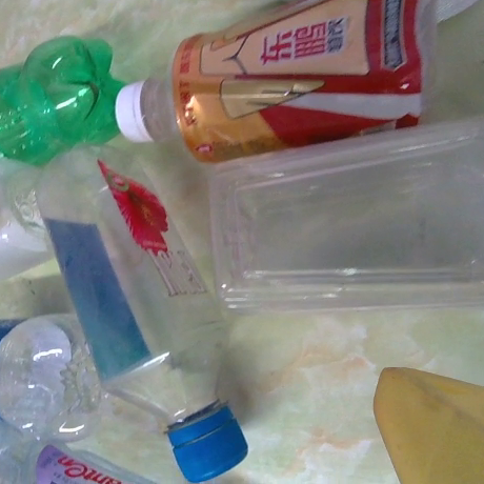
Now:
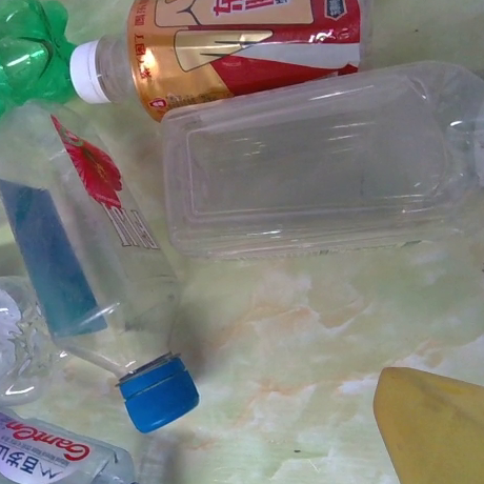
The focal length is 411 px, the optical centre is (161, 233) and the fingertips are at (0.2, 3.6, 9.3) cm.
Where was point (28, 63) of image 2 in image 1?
[75, 106]
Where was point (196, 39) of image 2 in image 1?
[243, 88]
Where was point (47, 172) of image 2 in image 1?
[94, 216]
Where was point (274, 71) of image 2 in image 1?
[325, 120]
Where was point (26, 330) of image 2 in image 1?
[76, 371]
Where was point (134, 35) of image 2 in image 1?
[179, 82]
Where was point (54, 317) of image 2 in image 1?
[102, 359]
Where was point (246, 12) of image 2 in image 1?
[295, 60]
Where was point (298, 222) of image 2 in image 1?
[350, 283]
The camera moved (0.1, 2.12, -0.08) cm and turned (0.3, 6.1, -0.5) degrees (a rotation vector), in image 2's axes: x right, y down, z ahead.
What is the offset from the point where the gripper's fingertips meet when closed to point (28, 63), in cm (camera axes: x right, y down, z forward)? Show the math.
Match in image 1: (75, 106)
Lens distortion: small
Without the rotation = (75, 106) rotated by (-0.3, -6.1, 0.5) degrees = (29, 104)
Disparity in y = 104 - 63 = 41 px
Pixels from centre = 104 - 233 = -129 px
Depth = (focal length × move down - pixels from centre × move ahead) / disparity = (411 × 2.12 - (-129) × (-0.08)) / 41 = (871.32 - 10.32) / 41 = 861 / 41 = 21.0 cm
Right of the camera = (x - centre x) × depth / focal length = (28 - 161) × 21.0 / 411 = -6.8 cm
Down from the camera = (y - centre y) × depth / focal length = (63 - 233) × 21.0 / 411 = -8.7 cm
Offset = (right, down, depth) - fingertips = (-6.8, -8.7, 21.0) - (0.2, 3.6, 9.3) = (-7.0, -12.3, 11.7) cm
Between the fingers? no
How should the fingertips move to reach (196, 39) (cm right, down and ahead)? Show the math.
Match in image 1: (243, 88)
Lens distortion: small
Without the rotation = (243, 88) rotated by (-0.3, -6.1, 0.5) degrees = (199, 93)
Disparity in y = 93 - 39 = 54 px
Pixels from centre = 93 - 233 = -140 px
Depth = (focal length × move down - pixels from centre × move ahead) / disparity = (411 × 2.12 - (-140) × (-0.08)) / 54 = (871.32 - 11.2) / 54 = 860.12 / 54 = 15.9 cm
Right of the camera = (x - centre x) × depth / focal length = (196 - 161) × 15.9 / 411 = 1.4 cm
Down from the camera = (y - centre y) × depth / focal length = (39 - 233) × 15.9 / 411 = -7.5 cm
Offset = (right, down, depth) - fingertips = (1.4, -7.5, 15.9) - (0.2, 3.6, 9.3) = (1.2, -11.1, 6.6) cm
Between the fingers? no
